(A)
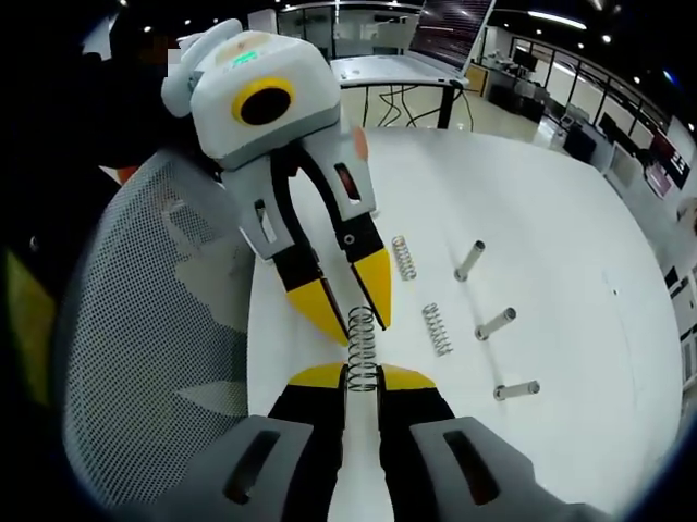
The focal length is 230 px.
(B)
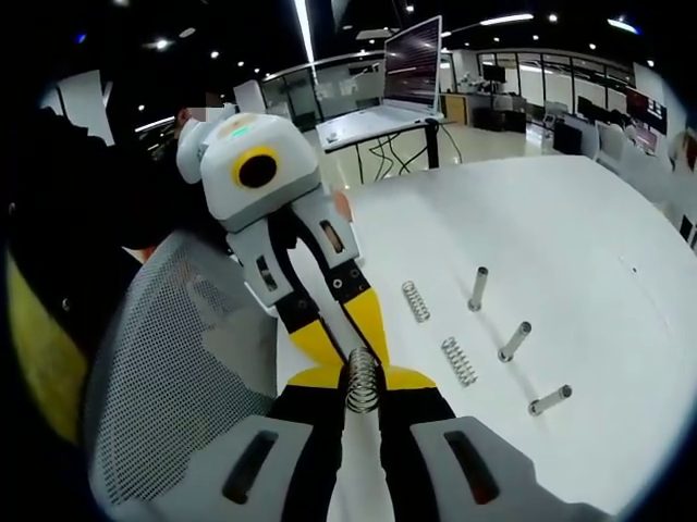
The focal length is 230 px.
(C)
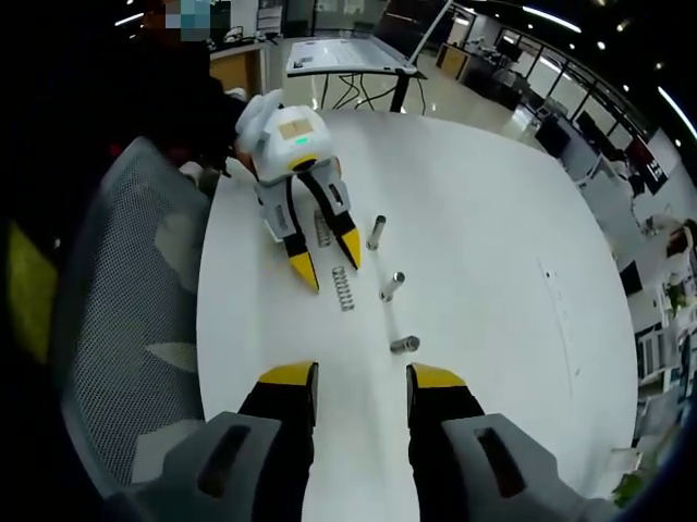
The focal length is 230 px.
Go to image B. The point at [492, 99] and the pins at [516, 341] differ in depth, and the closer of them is the pins at [516, 341].
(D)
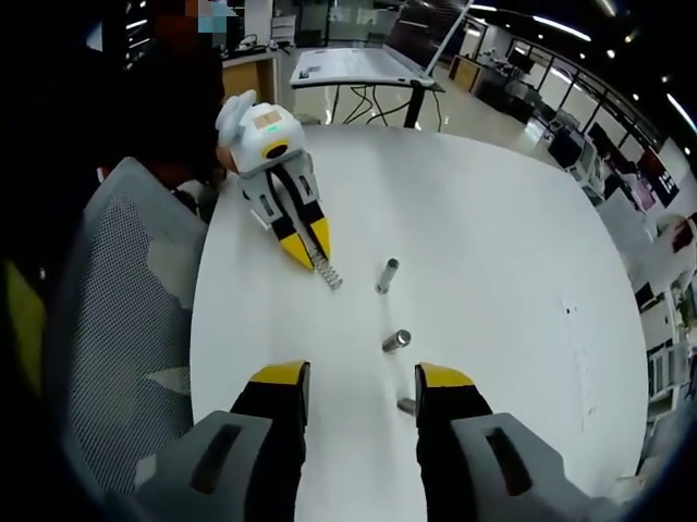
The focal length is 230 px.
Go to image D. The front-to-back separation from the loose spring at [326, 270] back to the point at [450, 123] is 2036 mm.
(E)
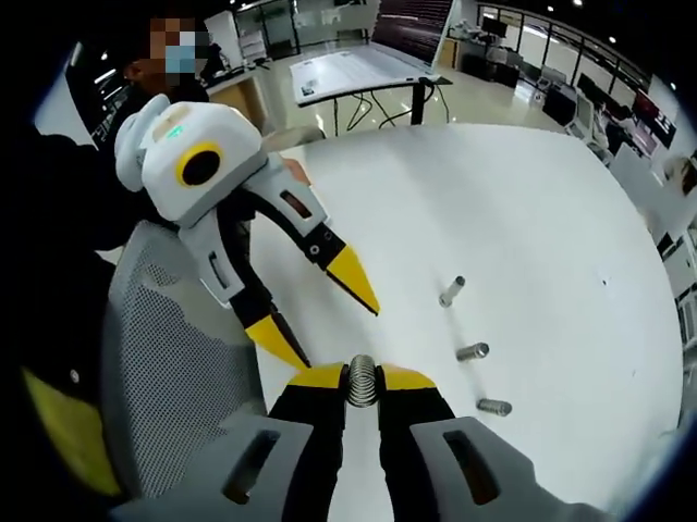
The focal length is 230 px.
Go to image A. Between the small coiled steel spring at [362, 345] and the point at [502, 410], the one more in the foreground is the small coiled steel spring at [362, 345].
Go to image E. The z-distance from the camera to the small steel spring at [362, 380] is 104 mm.
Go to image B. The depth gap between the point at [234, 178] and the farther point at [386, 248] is 239 mm.
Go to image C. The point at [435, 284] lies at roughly 295 mm from the camera.
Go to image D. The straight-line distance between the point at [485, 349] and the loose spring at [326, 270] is 221 mm.
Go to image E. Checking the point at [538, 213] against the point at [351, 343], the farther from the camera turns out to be the point at [538, 213].
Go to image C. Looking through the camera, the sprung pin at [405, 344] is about 207 mm away.
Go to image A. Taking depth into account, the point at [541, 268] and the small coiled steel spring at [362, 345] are 286 mm apart.
